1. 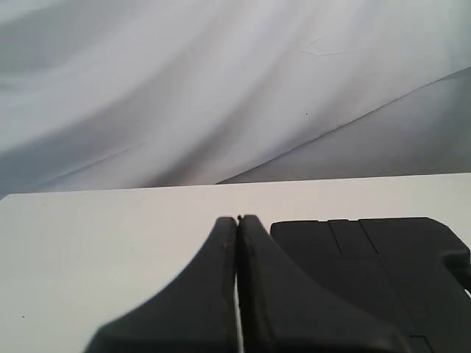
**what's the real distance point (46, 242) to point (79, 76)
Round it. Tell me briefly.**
It's about 0.45 m.

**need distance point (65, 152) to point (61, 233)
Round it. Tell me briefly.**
They're about 0.40 m apart.

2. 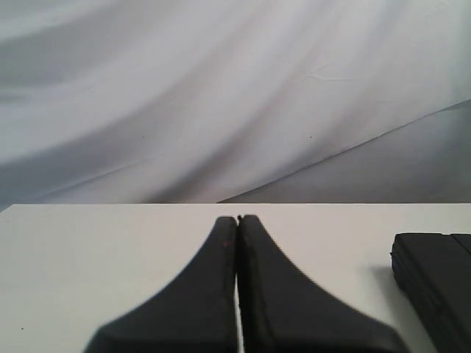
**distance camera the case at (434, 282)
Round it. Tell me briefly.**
0.38 m, roughly.

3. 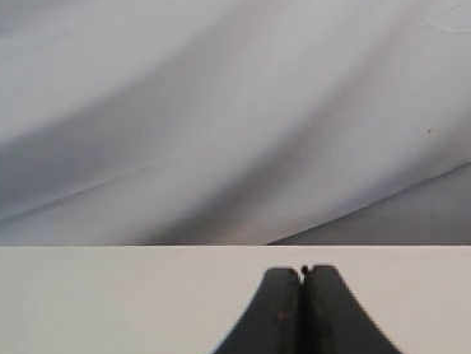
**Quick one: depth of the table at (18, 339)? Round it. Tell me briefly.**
Approximately 0.57 m.

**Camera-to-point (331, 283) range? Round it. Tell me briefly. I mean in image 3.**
Point (331, 283) sits about 0.11 m away.

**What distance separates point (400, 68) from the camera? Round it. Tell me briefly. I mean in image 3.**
I'd say 0.89 m.

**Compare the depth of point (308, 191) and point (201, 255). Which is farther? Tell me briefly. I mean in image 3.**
Point (308, 191) is deeper.

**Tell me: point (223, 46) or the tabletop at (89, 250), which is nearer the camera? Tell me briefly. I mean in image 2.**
The tabletop at (89, 250).

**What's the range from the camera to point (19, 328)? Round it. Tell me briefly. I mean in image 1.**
Maybe 0.40 m.

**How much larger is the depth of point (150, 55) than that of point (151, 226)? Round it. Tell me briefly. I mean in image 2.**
I'd say 0.23 m.

